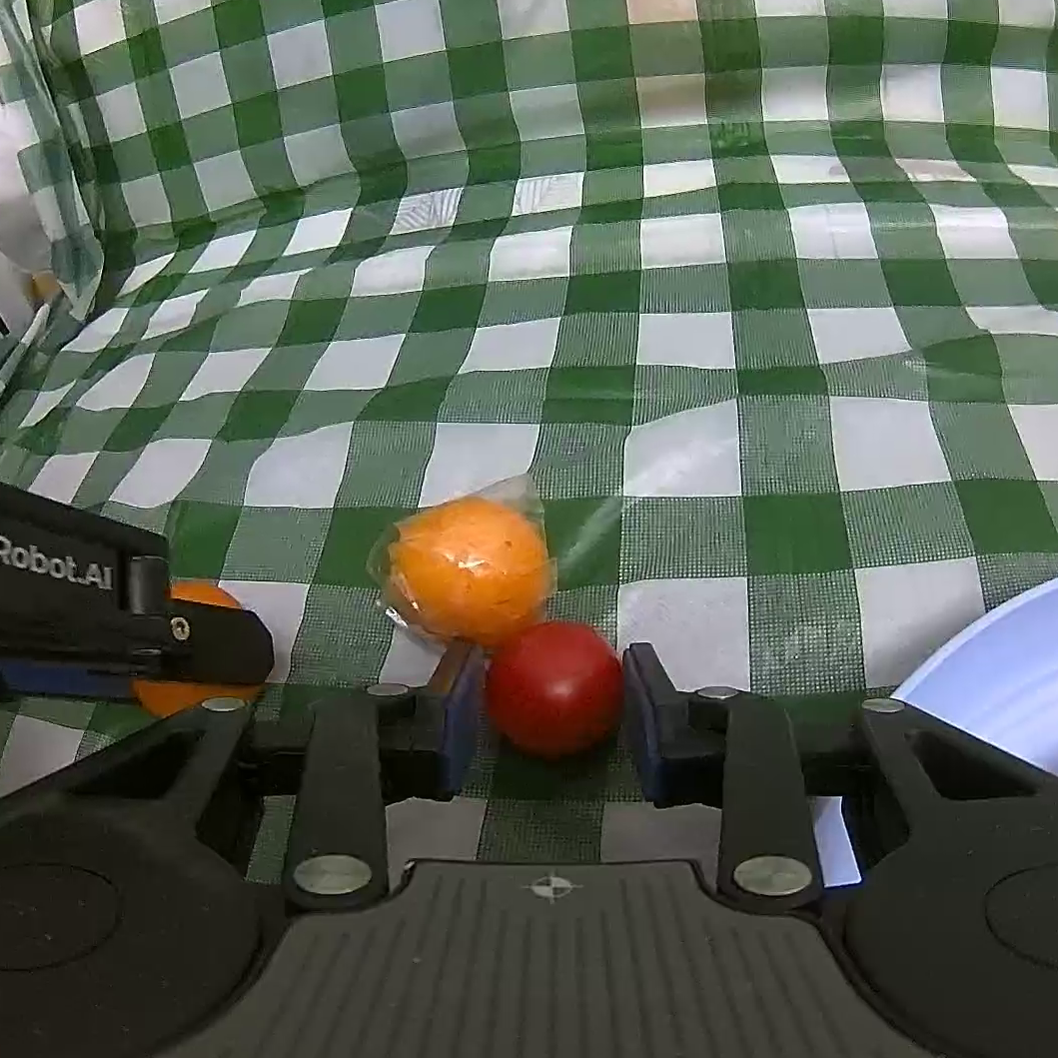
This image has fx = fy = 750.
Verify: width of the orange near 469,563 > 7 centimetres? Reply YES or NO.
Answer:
NO
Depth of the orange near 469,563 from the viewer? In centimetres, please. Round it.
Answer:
17
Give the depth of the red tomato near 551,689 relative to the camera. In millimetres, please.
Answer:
136
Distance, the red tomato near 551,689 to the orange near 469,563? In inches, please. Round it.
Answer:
2
